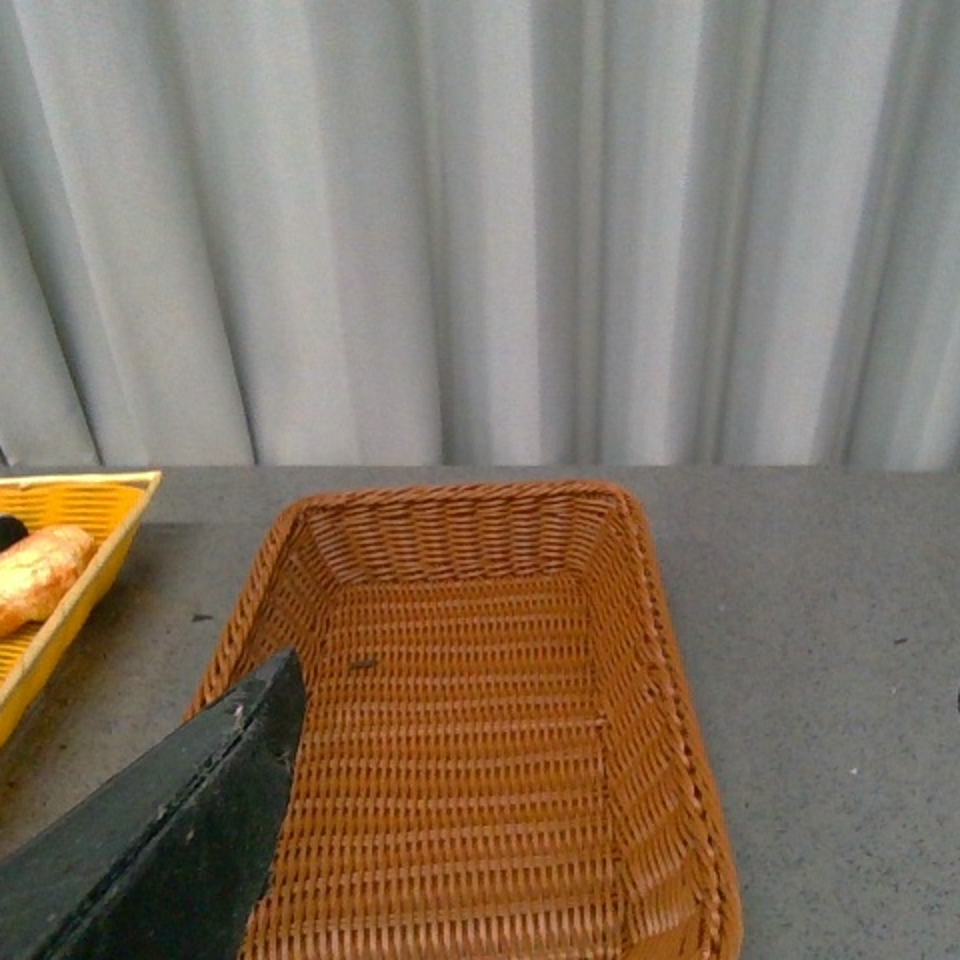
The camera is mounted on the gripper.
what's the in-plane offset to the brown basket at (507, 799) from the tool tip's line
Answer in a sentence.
Slide 3.1cm left and 26.6cm down.
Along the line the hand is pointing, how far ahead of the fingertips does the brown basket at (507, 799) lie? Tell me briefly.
About 19.3cm, forward only.
